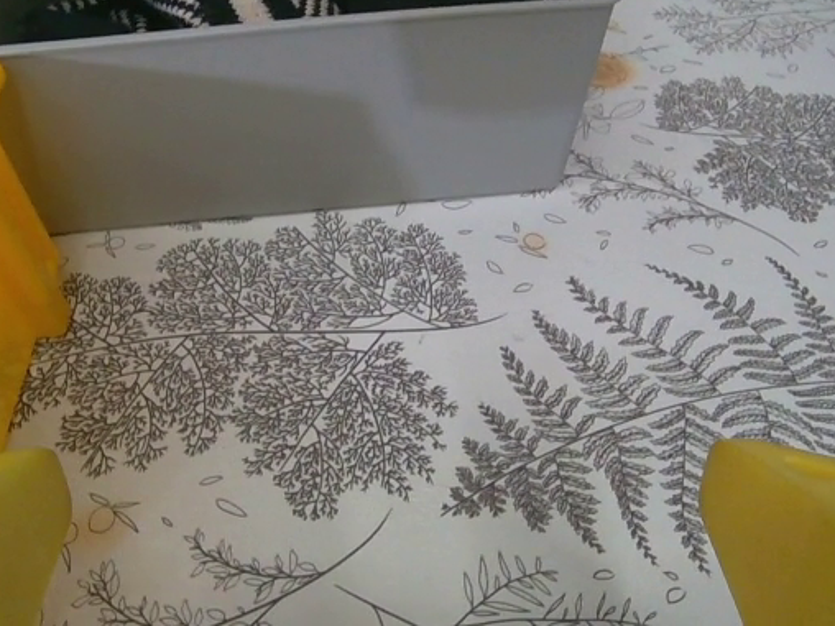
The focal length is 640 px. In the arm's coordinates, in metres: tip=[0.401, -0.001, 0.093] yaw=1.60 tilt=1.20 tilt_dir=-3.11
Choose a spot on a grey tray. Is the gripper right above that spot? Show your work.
Grey tray: pixel (309, 117)
Going straight down, the gripper lands at: (386, 614)
Error right in the picture ≈ -0.021 m
Error up in the picture ≈ 0.126 m
Picture right, in the arm's axes = (cos(yaw), sin(yaw)) = (cos(1.60), sin(1.60)) = (-0.029, 1.000)
Picture up, in the arm's axes = (-sin(yaw), cos(yaw)) = (-1.000, -0.029)
Move = error right × picture right + error up × picture up = -0.021 × (-0.029, 1.000) + 0.126 × (-1.000, -0.029) = (-0.125, -0.025) m
New position = tip + move = (0.401, -0.001) + (-0.125, -0.025) = (0.276, -0.026) m
Length of the move = √((-0.125)² + (-0.025)²) = 0.127 m
Lined up (within 0.02 m)? 0.127 ≥ 0.02, so no
